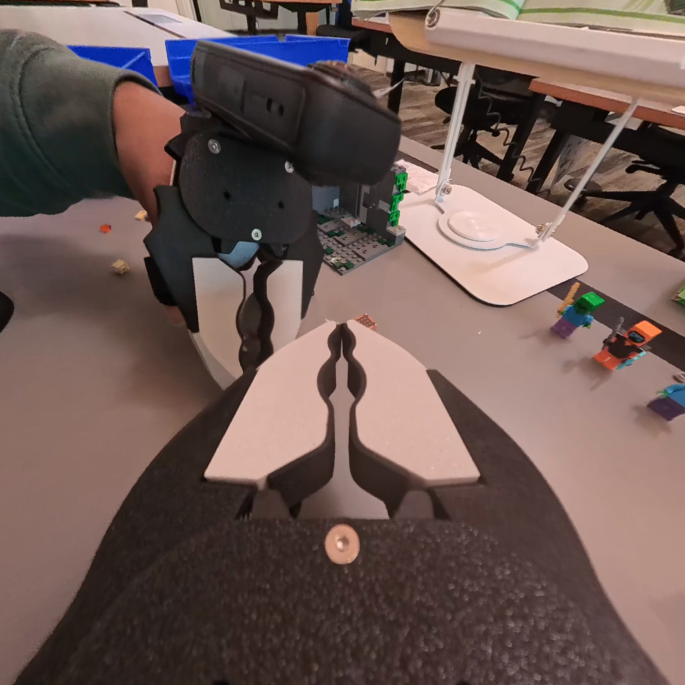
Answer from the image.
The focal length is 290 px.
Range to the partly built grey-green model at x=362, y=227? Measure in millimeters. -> 347 millimeters from the camera.
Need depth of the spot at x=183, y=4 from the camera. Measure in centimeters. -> Estimated at 442.7 centimeters.
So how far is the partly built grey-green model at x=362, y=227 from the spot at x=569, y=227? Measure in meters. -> Around 0.278 meters, point to point.
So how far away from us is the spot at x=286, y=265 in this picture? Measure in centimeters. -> 17.9 centimeters or so.
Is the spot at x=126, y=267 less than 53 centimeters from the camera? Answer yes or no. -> Yes
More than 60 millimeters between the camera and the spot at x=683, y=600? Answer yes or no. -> Yes
